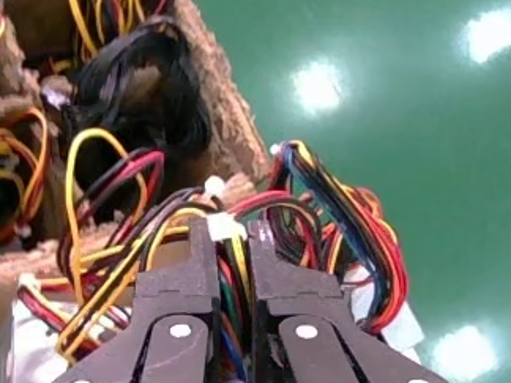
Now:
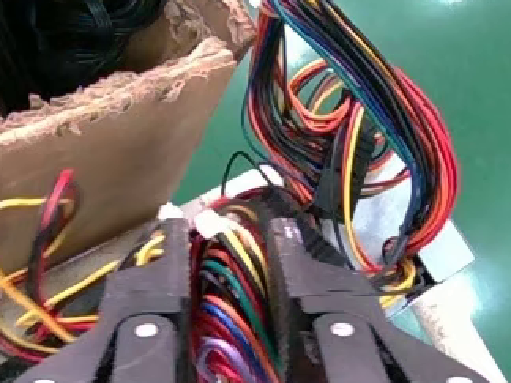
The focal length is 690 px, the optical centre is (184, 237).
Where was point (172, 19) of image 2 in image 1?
[213, 154]
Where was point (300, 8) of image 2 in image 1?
[303, 168]
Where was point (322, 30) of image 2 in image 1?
[316, 185]
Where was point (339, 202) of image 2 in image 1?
hidden
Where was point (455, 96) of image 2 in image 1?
[472, 164]
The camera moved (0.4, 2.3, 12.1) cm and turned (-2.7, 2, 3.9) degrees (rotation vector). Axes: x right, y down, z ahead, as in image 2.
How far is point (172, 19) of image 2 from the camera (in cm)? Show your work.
In image 1: (213, 154)
Lens distortion: small
With the camera's turn undone = (213, 154) rotated by (2.7, -2, -3.9) degrees = (182, 120)
Shift in y = 120 − 19 = 101 px
Pixels from centre = 120 − 237 = -117 px
Depth = (focal length × move down − pixels from centre × move ahead) ÷ shift = (690 × 2.3 − (-117) × 12.1) ÷ 101 = (1587 − (-1415.7)) ÷ 101 = 3002.7 ÷ 101 = 29.7 cm
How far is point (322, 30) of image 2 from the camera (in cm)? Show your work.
In image 1: (316, 185)
Lens distortion: small
With the camera's turn undone = (316, 185) rotated by (2.7, -2, -3.9) degrees = (287, 145)
Shift in y = 145 − 30 = 115 px
Pixels from centre = 145 − 237 = -92 px
Depth = (focal length × move down − pixels from centre × move ahead) ÷ shift = (690 × 2.3 − (-92) × 12.1) ÷ 115 = (1587 − (-1113.2)) ÷ 115 = 2700.2 ÷ 115 = 23.5 cm
